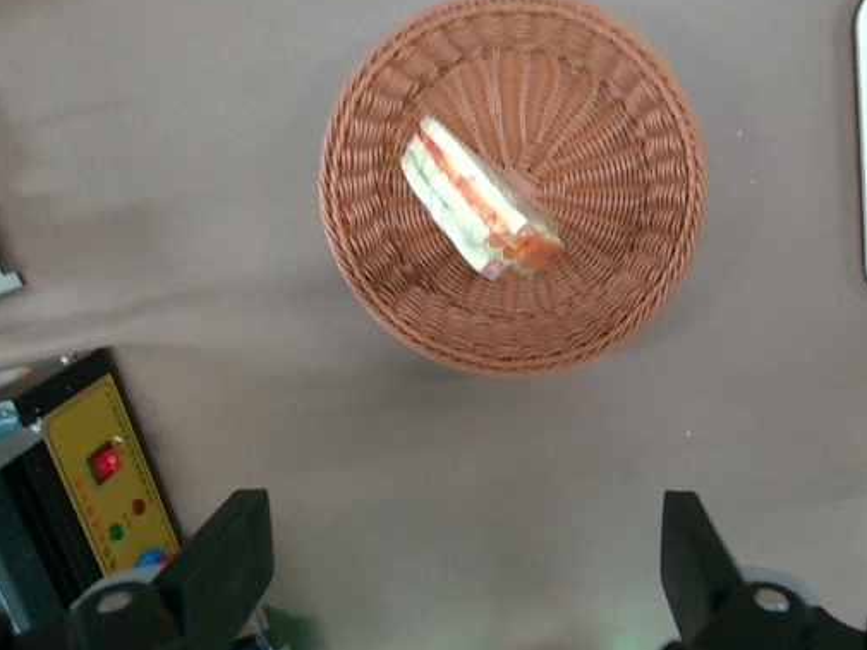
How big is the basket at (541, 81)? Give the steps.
Physical size ~ 29.1 cm
Edges: (376, 319), (648, 47)
Size in pixels = sqrt((648 - 376)**2 + (319 - 47)**2) = 385 px
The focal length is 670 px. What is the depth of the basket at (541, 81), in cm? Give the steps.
Distance from the camera = focal length * physical size / size in pixels = 670 * 29.1 / 385 = 50.6 cm
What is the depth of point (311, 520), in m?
0.641
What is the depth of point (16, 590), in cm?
49.6
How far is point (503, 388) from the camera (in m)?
0.609
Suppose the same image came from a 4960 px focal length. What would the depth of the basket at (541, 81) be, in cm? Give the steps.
Distance from the camera = focal length * physical size / size in pixels = 4960 * 29.1 / 385 = 374.9 cm
